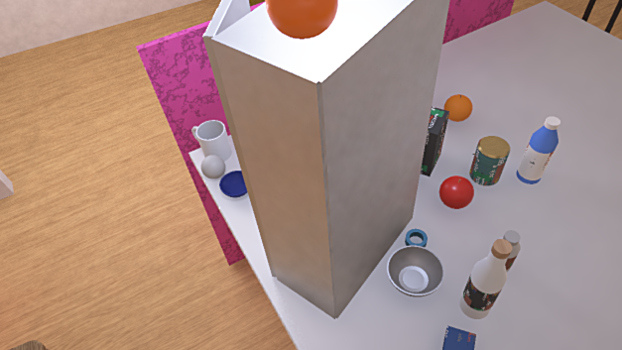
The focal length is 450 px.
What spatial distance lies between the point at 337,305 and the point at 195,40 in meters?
0.80

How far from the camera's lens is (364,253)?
2.905ft

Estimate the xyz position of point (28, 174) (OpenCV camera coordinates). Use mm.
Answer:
(-1543, -3, 2477)

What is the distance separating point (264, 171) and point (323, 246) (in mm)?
158

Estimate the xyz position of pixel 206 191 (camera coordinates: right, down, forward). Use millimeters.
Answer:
(-375, 62, 1631)

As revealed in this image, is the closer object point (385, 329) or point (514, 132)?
point (385, 329)

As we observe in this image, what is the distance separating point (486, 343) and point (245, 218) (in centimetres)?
60.5

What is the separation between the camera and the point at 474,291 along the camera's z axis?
0.84 metres

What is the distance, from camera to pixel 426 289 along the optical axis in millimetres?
955

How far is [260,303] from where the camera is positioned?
6.152ft

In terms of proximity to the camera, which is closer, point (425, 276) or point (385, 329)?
point (385, 329)

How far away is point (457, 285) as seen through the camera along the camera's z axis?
964 mm

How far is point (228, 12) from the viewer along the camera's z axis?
596 mm

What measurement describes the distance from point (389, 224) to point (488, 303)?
9.52 inches

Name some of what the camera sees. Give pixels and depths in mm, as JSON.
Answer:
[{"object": "bottle", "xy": [539, 152], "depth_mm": 1046}, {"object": "ball", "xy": [212, 167], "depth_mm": 1169}]

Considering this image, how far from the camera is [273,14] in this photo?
19.46 inches

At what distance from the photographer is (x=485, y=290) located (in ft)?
2.69
